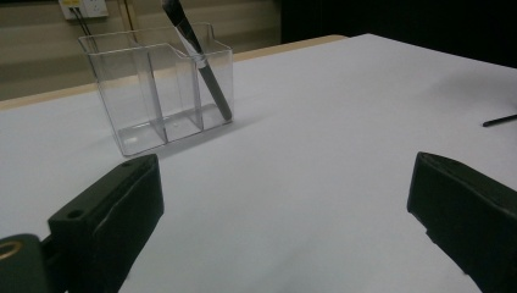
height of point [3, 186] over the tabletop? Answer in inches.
0.0 inches
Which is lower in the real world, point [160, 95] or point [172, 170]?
point [172, 170]
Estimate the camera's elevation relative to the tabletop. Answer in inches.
6.5 inches
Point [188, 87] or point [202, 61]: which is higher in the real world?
point [202, 61]
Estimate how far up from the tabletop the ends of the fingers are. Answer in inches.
3.6 inches
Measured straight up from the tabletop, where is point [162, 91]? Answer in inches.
2.4 inches
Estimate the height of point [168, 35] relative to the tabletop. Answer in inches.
3.7 inches
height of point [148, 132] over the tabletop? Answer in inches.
0.9 inches
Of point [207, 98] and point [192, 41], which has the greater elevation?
point [192, 41]
